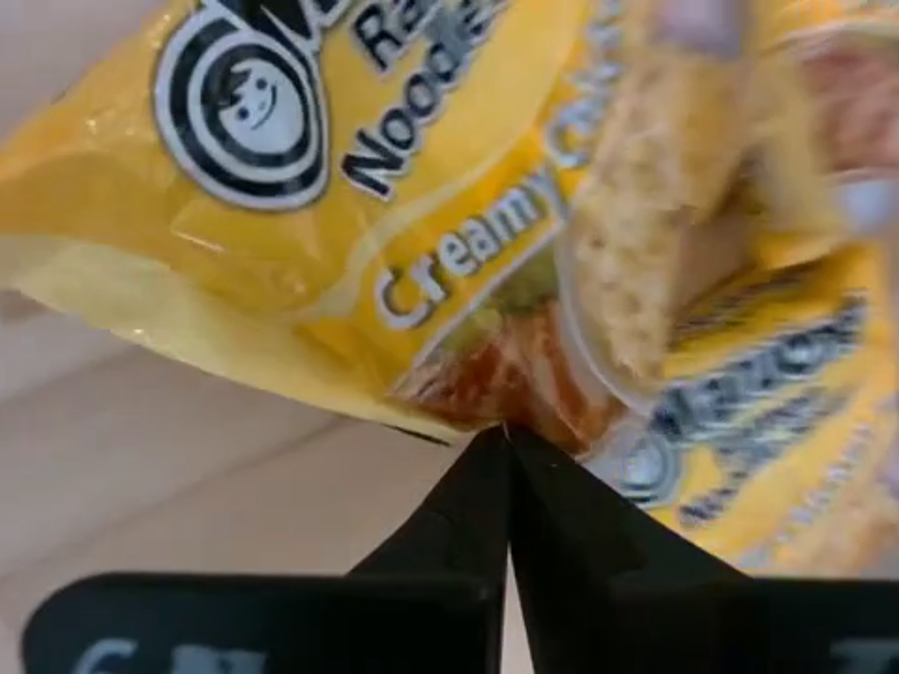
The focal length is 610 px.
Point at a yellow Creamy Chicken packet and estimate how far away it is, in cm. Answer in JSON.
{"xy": [354, 195], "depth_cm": 9.3}
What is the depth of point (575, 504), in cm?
7.4
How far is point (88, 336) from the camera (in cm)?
11.8
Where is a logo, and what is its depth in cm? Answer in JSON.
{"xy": [238, 87], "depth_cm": 8.5}
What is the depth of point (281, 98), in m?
0.09
